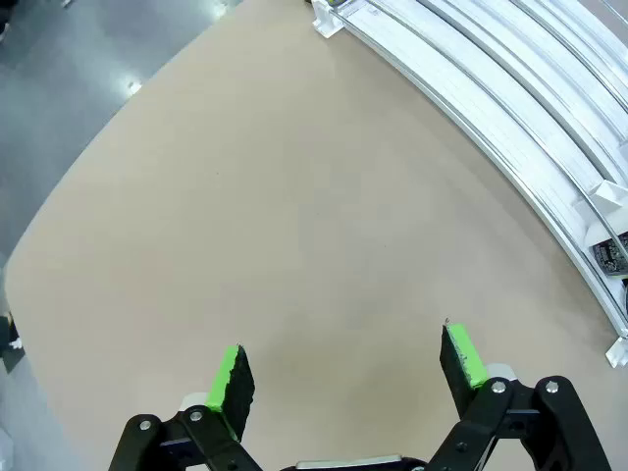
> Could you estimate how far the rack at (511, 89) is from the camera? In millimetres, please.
Estimated at 229 mm.
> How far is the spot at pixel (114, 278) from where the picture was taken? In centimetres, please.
28.9 cm, roughly.
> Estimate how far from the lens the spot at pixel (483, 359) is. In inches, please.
Roughly 8.7 in.
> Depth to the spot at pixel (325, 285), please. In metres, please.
Its depth is about 0.249 m.
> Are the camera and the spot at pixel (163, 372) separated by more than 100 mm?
yes
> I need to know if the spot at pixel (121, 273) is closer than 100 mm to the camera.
no
